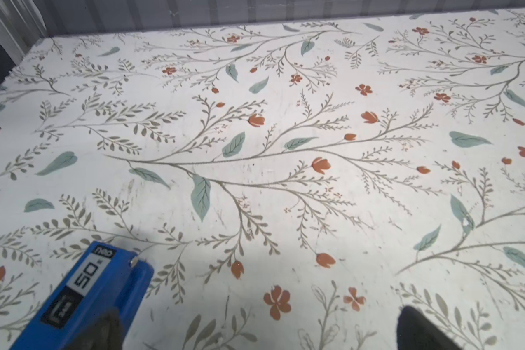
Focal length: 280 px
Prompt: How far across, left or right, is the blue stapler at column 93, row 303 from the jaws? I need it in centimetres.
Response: left 8.0 cm

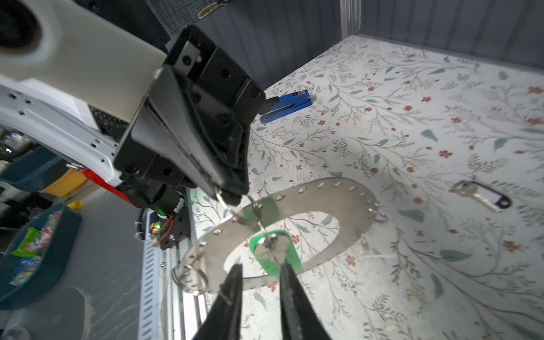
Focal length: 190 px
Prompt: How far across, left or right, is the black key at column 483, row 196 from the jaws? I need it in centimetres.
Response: right 31.2 cm

